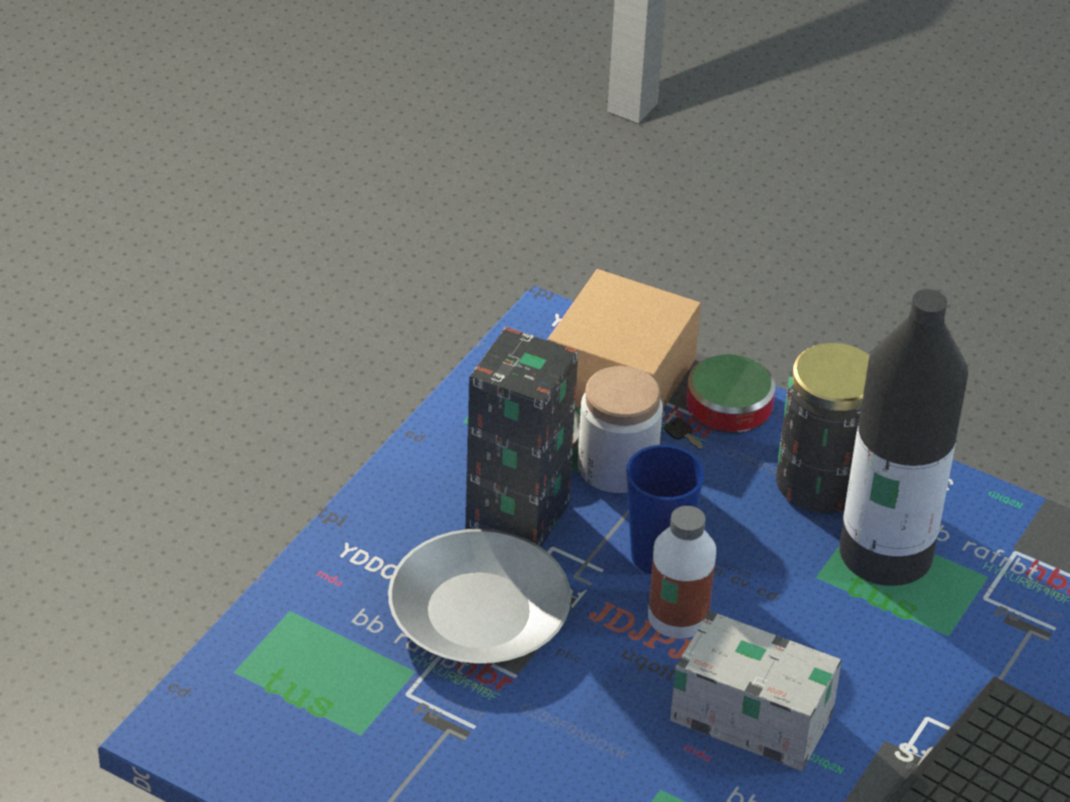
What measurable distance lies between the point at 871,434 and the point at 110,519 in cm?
142.7

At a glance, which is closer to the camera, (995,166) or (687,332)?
(687,332)

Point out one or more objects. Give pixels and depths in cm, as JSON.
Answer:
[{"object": "plate", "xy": [479, 595], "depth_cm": 256.2}, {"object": "cup", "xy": [658, 495], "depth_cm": 259.6}]

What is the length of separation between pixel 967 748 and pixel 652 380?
1.511 ft

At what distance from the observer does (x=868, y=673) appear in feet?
8.253

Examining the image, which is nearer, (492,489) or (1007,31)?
(492,489)

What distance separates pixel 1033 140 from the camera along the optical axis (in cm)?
428.5

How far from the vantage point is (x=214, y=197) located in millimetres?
4117

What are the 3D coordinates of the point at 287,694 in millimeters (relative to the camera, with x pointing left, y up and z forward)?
(217, -258, 2474)

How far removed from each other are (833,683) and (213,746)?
21.15 inches

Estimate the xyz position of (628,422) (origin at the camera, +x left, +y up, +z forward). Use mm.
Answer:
(-86, -20, 2604)

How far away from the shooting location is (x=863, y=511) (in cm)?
255.0

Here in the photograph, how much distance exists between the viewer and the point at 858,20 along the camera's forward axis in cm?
449.8

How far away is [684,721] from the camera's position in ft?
8.063

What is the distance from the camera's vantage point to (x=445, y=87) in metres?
4.331

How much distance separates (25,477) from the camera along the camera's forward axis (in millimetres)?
3682

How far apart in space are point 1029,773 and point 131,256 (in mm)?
1957
